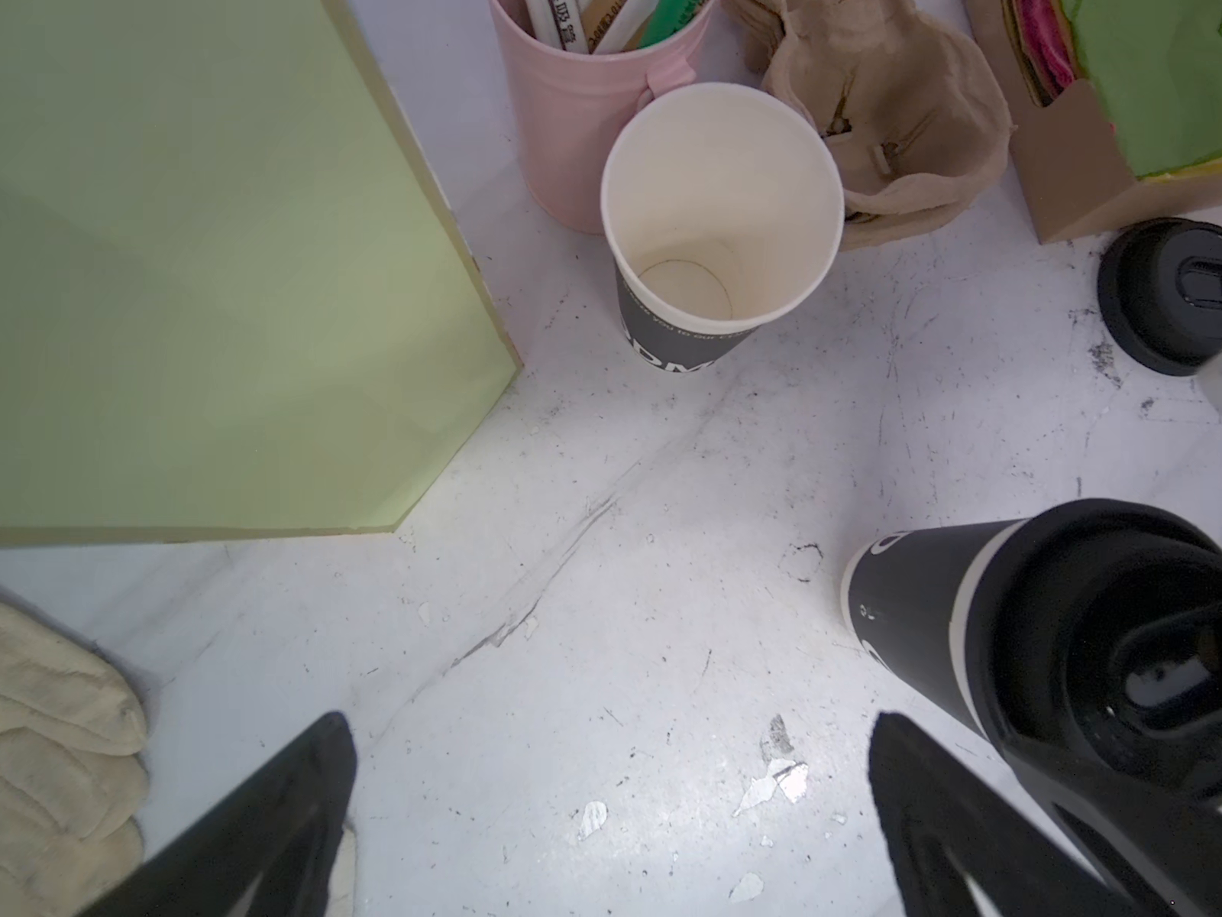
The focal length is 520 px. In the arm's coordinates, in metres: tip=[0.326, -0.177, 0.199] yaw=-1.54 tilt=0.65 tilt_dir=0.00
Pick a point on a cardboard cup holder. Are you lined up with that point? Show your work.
Cardboard cup holder: at (897, 119)
Spot straight below the gripper: (604, 622)
Error right in the image ≈ 0.158 m
Error up in the image ≈ 0.247 m
Image right, in the arm's axes = (cos(yaw), sin(yaw)) = (cos(-1.54), sin(-1.54)) = (0.031, -1.000)
Image up, in the arm's axes = (-sin(yaw), cos(yaw)) = (1.000, 0.031)
Move = error right × image right + error up × image up = 0.158 × (0.031, -1.000) + 0.247 × (1.000, 0.031) = (0.252, -0.150) m
Target = tip + move = (0.326, -0.177) + (0.252, -0.150) = (0.578, -0.327) m
Distance to move = √(0.252² + (-0.150)²) = 0.293 m
Lined up (within 0.02 m)? 0.293 ≥ 0.02, so no
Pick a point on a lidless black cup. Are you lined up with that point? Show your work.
Lidless black cup: at (720, 207)
Spot straight below the gripper: (604, 622)
Error right in the image ≈ 0.055 m
Error up in the image ≈ 0.183 m
Image right, in the arm's axes = (cos(yaw), sin(yaw)) = (cos(-1.54), sin(-1.54)) = (0.031, -1.000)
Image up, in the arm's axes = (-sin(yaw), cos(yaw)) = (1.000, 0.031)
Move = error right × image right + error up × image up = 0.055 × (0.031, -1.000) + 0.183 × (1.000, 0.031) = (0.185, -0.049) m
Target = tip + move = (0.326, -0.177) + (0.185, -0.049) = (0.511, -0.226) m
Distance to move = √(0.185² + (-0.049)²) = 0.191 m
Lined up (within 0.02 m)? 0.191 ≥ 0.02, so no
